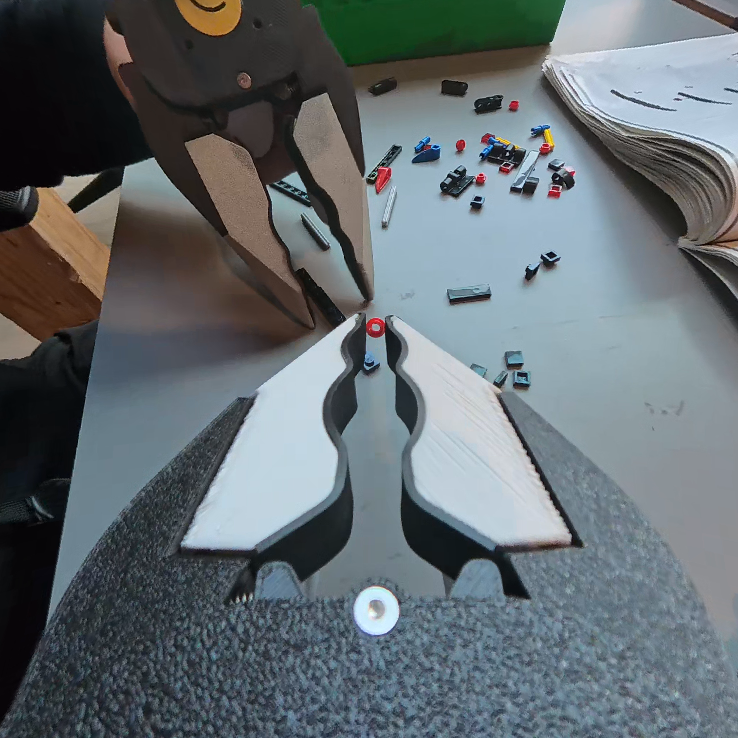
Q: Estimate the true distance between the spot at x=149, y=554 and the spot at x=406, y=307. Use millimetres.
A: about 183 mm
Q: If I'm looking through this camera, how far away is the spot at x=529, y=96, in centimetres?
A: about 33.1 cm
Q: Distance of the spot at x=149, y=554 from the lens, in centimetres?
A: about 6.4 cm
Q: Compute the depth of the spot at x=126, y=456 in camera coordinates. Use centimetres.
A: about 19.5 cm
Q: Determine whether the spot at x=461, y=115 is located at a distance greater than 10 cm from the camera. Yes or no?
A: yes
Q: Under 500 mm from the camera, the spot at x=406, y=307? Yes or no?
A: yes
